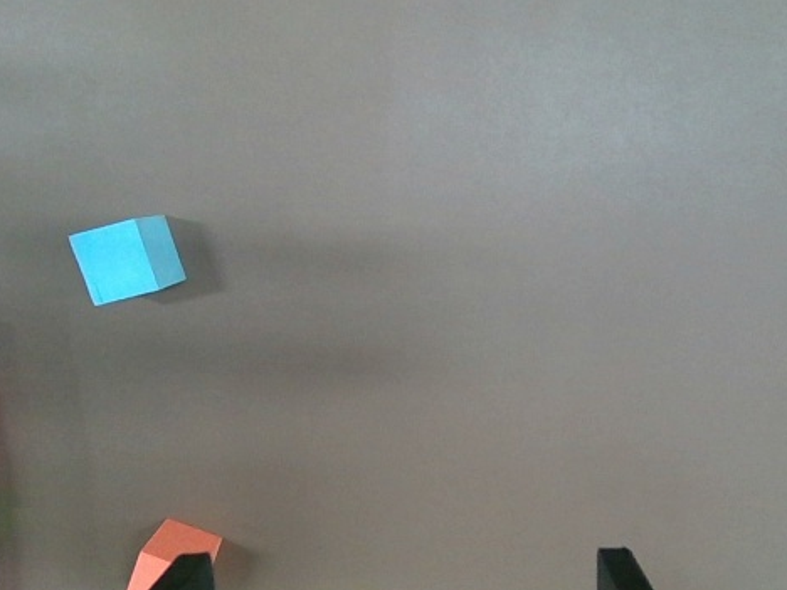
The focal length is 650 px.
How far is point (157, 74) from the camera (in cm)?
55.6
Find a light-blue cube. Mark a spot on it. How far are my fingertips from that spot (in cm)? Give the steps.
Where the fingertips would meet: pixel (408, 558), depth ~ 16.4 cm
Light-blue cube: pixel (128, 259), depth ~ 53.4 cm
Forward = object depth - fingertip depth = 53.4 - 16.4 = 37.0 cm
Right of the fingertips ~ -25.5 cm
Down from the fingertips ~ -11.1 cm
Distance = sqrt(forward**2 + right**2 + down**2) = sqrt(37.0**2 + (-25.5)**2 + (-11.1)**2) = 46.3 cm
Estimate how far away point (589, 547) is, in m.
0.654
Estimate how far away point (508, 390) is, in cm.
61.7
